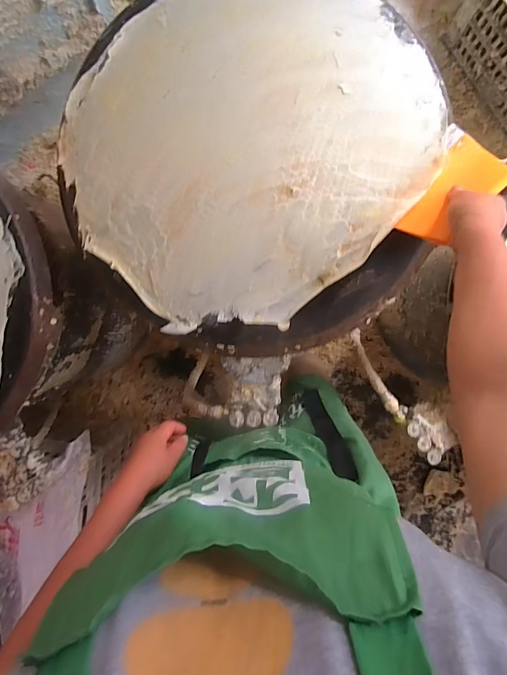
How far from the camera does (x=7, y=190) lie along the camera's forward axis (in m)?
0.64

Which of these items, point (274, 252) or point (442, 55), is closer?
point (274, 252)

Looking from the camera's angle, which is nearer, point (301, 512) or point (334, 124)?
point (301, 512)

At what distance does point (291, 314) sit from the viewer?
1.920ft

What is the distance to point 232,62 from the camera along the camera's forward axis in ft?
1.85

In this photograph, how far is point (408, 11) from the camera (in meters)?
1.23

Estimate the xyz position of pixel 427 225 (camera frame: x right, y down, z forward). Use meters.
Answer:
(0.258, -0.167, 0.543)

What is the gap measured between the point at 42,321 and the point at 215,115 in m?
0.46

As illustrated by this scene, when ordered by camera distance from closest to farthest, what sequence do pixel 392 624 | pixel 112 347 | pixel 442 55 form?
pixel 392 624, pixel 112 347, pixel 442 55

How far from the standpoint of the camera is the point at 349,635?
8.03 inches

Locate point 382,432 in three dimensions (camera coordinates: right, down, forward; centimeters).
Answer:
(46.9, 33.8, 139.8)

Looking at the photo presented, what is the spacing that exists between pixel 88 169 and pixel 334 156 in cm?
39.9

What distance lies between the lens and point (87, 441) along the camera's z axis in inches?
38.55

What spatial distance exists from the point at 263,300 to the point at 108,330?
611 mm

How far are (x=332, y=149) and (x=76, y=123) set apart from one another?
1.399 feet

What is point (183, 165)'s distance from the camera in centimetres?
58.2

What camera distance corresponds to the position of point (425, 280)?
894mm

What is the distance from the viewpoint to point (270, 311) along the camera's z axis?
0.59 meters

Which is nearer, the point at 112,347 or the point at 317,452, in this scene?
the point at 317,452

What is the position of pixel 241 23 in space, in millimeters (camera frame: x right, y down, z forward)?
(-18, -499, 559)

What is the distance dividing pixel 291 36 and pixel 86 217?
17.23 inches

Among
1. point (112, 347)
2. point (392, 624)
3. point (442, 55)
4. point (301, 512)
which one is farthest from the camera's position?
point (442, 55)

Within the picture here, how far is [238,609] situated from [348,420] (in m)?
0.47
